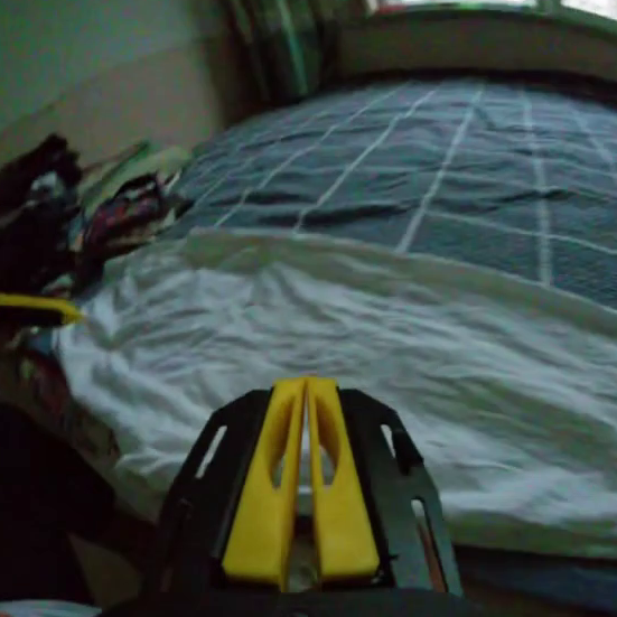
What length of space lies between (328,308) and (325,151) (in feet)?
2.39

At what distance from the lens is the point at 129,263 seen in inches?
26.05

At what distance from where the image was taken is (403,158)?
797 mm

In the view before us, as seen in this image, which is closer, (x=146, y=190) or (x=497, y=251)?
(x=497, y=251)

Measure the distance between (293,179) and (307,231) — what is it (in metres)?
0.30

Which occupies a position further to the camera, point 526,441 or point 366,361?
point 366,361

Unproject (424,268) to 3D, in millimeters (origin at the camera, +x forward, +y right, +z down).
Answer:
(422, 159, -60)

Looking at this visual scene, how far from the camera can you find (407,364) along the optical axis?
1.118ft

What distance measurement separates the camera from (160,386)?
40.5 centimetres

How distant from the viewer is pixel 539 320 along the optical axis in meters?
0.34

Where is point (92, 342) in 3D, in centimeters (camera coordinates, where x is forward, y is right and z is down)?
(52.6, -41.5, 4.3)

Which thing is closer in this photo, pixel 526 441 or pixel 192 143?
pixel 526 441

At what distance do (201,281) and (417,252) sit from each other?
0.37 metres

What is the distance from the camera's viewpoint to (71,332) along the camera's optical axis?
554 millimetres

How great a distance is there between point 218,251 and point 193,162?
1127 mm

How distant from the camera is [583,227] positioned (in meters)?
0.46

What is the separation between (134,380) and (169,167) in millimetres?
1177

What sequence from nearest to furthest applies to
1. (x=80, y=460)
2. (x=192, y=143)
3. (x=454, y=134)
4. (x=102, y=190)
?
(x=80, y=460) < (x=454, y=134) < (x=102, y=190) < (x=192, y=143)

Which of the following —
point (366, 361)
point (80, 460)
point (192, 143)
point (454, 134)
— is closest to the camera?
point (366, 361)

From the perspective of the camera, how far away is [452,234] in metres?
0.52

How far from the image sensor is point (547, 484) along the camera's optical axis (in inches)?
8.08

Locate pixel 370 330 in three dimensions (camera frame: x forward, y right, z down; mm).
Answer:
(386, 76, 26)

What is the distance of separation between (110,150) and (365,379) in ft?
6.09
